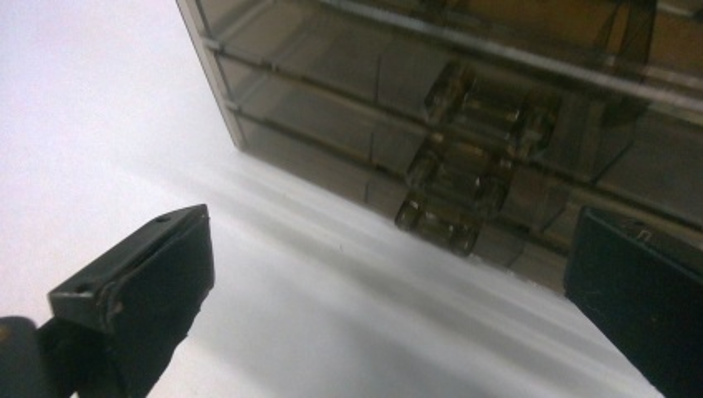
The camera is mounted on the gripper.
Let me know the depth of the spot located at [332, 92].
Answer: ~13.2 centimeters.
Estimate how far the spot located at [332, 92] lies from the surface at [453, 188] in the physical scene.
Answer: ~5.8 centimeters.
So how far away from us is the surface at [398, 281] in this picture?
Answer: ~16.4 centimeters.
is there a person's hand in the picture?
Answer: no, there's no hand in view.
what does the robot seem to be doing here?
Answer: it seems to be reaching toward a see-through set of drawers, maybe to open one.
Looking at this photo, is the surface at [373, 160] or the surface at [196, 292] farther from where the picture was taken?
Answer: The surface at [373, 160].
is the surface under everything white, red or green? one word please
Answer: white
